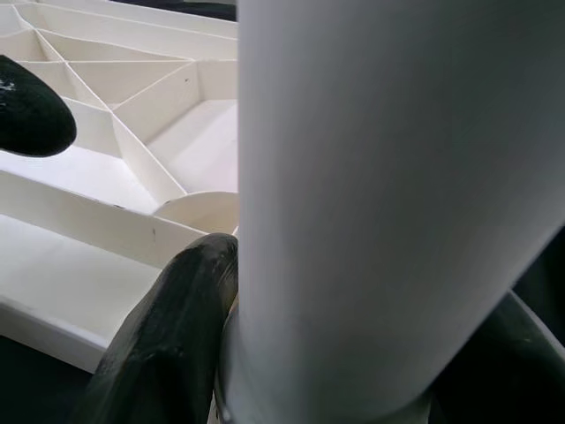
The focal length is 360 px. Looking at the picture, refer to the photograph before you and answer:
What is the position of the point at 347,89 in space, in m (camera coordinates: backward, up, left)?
(-0.044, 0.014, -0.008)

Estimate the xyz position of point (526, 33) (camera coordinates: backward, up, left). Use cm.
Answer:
(-4.0, 1.9, -2.7)

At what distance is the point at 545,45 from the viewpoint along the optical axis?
4.0cm

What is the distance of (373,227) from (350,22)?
0.086ft

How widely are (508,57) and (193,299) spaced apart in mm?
57

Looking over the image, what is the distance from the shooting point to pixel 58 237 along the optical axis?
16.9 centimetres

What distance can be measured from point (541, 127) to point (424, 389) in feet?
0.15

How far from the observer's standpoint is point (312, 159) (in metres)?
0.05

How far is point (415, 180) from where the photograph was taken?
47 millimetres

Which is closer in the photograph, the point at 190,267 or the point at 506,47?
the point at 506,47

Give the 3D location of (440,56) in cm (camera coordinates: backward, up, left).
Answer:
(-4.1, 1.7, -1.8)

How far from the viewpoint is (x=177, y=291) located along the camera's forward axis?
0.206ft

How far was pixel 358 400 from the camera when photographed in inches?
2.26

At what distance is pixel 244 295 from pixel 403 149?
0.04 m

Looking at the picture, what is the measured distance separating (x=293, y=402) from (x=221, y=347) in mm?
16

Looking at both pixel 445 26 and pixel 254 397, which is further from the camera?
pixel 254 397

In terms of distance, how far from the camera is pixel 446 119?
0.04 meters

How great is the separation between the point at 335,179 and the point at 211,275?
3.3 cm

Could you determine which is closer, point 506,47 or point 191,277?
point 506,47

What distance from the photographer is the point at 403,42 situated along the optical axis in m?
0.04

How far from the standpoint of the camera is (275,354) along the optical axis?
0.192ft
